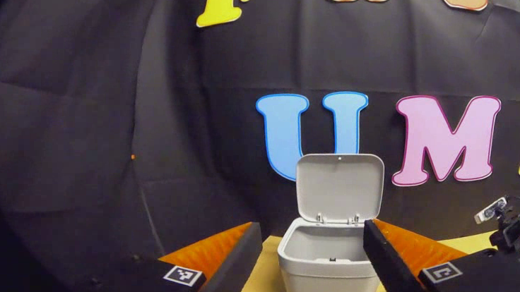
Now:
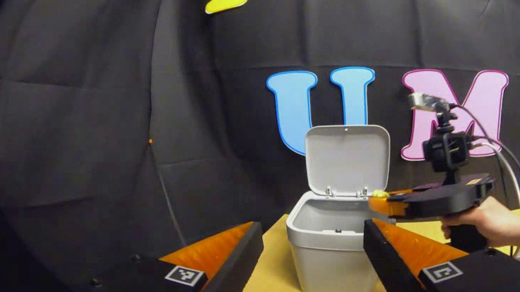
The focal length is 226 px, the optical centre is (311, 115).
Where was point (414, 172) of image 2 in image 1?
[404, 198]
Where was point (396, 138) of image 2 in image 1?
[389, 166]
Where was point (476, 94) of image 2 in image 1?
[469, 121]
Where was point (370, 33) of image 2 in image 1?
[365, 57]
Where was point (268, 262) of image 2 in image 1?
[259, 283]
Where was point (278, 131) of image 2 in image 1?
[266, 155]
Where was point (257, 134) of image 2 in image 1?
[244, 156]
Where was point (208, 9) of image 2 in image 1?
[199, 22]
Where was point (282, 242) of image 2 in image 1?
[273, 265]
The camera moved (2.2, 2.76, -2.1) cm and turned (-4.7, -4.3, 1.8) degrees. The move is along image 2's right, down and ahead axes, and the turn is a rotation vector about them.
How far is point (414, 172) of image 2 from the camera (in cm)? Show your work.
Match in image 1: (404, 198)
Lens distortion: too large to triangulate
Depth by eye ~ 67.1 cm
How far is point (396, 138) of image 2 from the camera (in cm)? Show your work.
Match in image 1: (389, 166)
Lens distortion: too large to triangulate
Depth by eye ~ 66.3 cm
